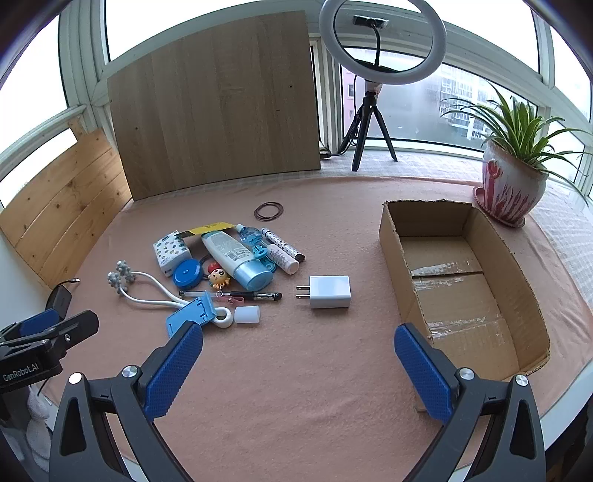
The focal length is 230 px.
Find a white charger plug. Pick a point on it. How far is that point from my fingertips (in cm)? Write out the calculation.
Where the fingertips would meet: at (299, 320), depth: about 12.9 cm
White charger plug: at (328, 291), depth: about 25.2 cm
Ahead = object depth - fingertip depth = 25.2 - 12.9 = 12.3 cm
Right of the fingertips: about 3.4 cm
Down from the fingertips: about 0.2 cm
Total distance = sqrt(ahead^2 + right^2 + down^2) = sqrt(12.3^2 + 3.4^2 + 0.2^2) = 12.8 cm
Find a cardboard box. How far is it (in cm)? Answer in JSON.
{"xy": [460, 285], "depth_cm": 25.0}
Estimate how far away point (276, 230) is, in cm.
36.6
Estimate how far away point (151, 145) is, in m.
0.45
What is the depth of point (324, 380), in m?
0.20
